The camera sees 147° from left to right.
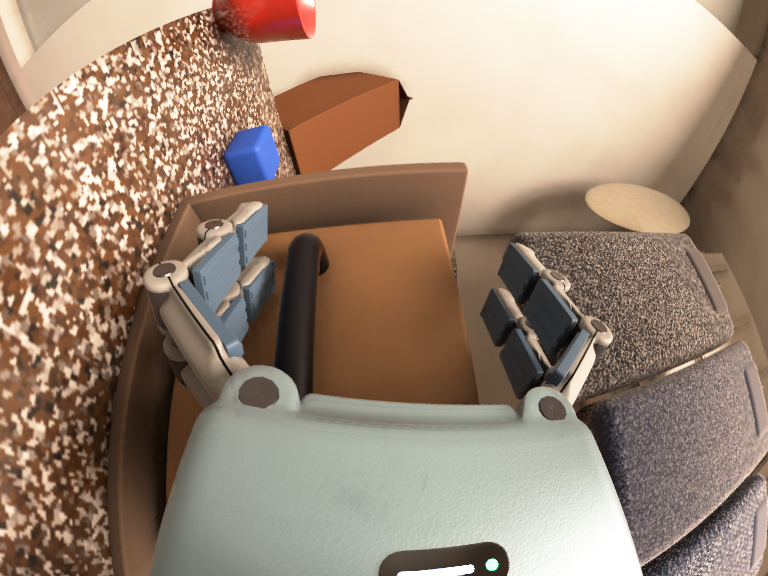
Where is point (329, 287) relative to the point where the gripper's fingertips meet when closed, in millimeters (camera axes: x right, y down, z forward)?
(-29, 12, 5)

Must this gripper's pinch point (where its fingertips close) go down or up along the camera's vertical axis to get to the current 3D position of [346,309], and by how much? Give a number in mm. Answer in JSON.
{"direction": "down", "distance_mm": 23}

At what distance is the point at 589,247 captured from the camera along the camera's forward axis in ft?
1.467

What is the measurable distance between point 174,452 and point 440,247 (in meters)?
0.180

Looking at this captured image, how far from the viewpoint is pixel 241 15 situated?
163mm

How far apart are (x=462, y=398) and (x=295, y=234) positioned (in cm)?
13.1

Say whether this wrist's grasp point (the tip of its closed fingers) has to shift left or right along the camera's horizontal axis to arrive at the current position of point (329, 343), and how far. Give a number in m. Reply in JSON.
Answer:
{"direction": "left", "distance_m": 0.026}

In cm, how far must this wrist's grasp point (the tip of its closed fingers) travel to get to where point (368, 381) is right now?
5.8

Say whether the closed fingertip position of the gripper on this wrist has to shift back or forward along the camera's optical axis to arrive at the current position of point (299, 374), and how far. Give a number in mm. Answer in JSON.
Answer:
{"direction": "back", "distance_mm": 47}

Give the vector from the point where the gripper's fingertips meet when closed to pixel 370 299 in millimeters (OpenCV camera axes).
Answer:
(-8, 18, 1)

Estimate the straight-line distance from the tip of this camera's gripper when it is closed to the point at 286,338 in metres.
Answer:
0.063

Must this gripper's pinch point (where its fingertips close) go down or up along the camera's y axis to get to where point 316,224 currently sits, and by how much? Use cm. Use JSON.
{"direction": "up", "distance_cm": 3.3}

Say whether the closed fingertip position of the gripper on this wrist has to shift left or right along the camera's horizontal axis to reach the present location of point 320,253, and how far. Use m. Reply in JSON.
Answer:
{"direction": "left", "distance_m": 0.031}

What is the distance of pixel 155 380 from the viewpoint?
0.127 m

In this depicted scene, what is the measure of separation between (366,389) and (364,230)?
0.092 m

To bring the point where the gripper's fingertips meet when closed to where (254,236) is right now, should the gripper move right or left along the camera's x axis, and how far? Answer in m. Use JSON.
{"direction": "left", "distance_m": 0.056}

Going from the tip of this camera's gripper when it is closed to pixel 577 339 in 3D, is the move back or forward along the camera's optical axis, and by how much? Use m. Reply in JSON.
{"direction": "back", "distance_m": 0.066}

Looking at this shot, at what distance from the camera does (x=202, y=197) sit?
0.174 metres

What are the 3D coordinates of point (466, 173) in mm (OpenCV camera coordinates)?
(51, -71, 173)

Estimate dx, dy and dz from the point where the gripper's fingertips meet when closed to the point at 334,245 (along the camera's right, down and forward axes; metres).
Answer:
(-0.029, -0.012, 0.020)
